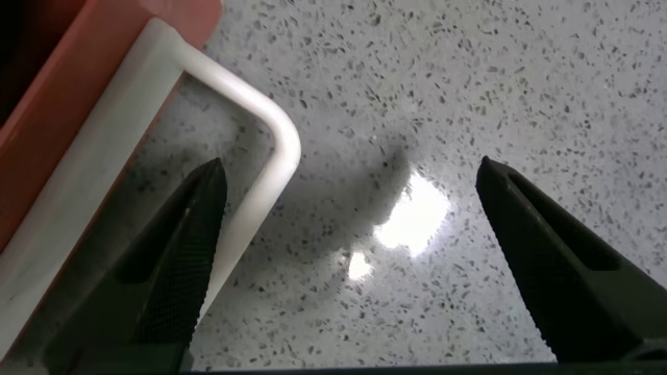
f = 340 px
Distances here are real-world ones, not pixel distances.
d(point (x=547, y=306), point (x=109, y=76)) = 14.7 cm.
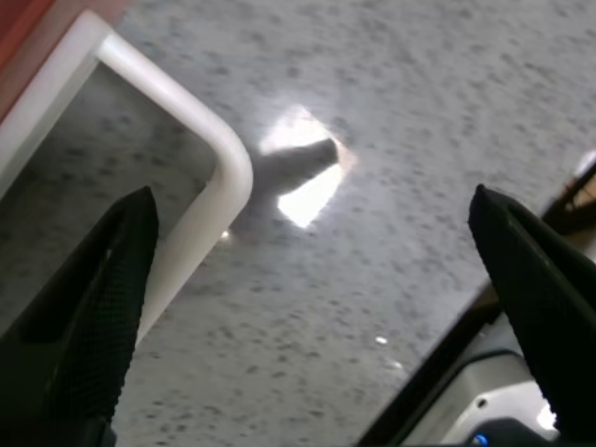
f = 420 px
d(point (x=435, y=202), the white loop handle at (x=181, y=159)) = 10.9 cm.
